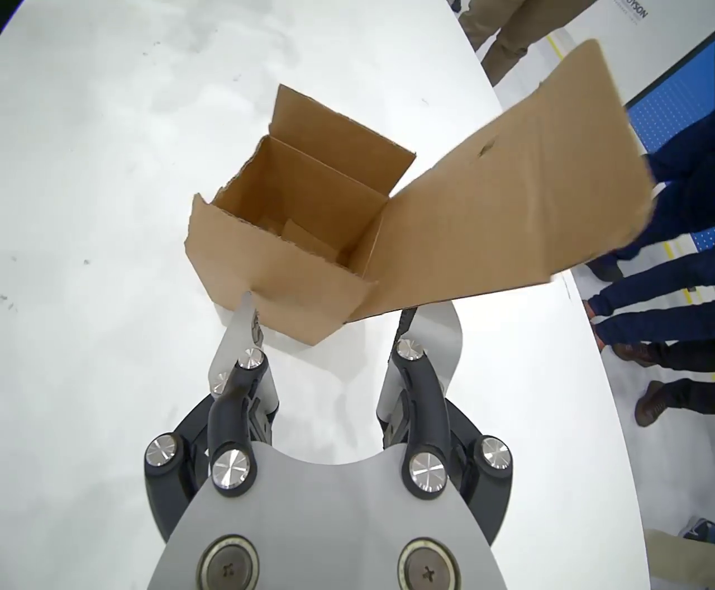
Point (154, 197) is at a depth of 20.1 cm.
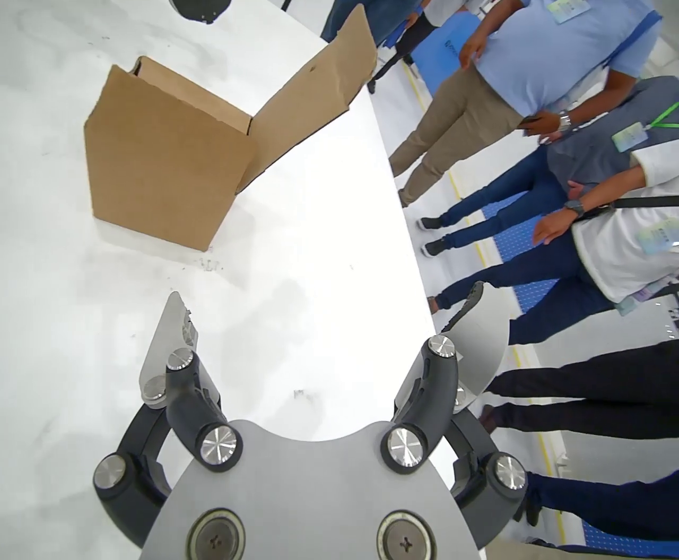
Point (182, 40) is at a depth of 29.2 cm.
